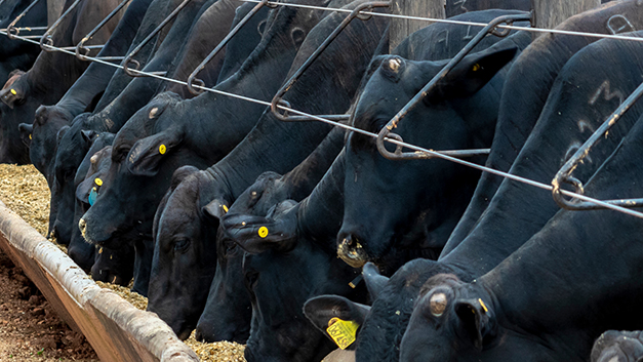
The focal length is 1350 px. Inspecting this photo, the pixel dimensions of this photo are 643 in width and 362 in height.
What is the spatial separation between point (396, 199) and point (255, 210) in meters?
0.93

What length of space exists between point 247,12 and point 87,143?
4.15 ft

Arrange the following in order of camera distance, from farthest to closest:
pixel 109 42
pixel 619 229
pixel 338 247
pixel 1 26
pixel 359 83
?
pixel 1 26 > pixel 109 42 > pixel 359 83 > pixel 338 247 > pixel 619 229

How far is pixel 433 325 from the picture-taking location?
3919 millimetres

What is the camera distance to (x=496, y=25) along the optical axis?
5.15 metres

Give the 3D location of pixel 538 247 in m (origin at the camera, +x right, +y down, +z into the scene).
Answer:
(0.64, 0.20, 3.98)

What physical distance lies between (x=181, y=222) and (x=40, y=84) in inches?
186

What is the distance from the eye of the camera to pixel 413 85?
5346 mm

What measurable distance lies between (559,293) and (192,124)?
357 cm

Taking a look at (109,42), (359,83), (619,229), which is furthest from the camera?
(109,42)

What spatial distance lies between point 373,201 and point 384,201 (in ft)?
0.13

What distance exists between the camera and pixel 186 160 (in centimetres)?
714

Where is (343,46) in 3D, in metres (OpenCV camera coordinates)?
(0.10, -0.65, 6.58)

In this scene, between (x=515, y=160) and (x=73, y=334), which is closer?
(x=515, y=160)

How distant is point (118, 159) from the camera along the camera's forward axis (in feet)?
23.9

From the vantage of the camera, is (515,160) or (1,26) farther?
(1,26)

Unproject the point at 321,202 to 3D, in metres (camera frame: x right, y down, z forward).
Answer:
(0.00, 0.09, 5.53)

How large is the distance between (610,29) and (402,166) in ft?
3.04

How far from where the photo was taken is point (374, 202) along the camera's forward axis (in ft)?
17.1

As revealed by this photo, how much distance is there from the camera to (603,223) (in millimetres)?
3925

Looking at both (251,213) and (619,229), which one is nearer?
(619,229)

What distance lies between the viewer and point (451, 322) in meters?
3.89

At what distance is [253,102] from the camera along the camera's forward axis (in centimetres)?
670
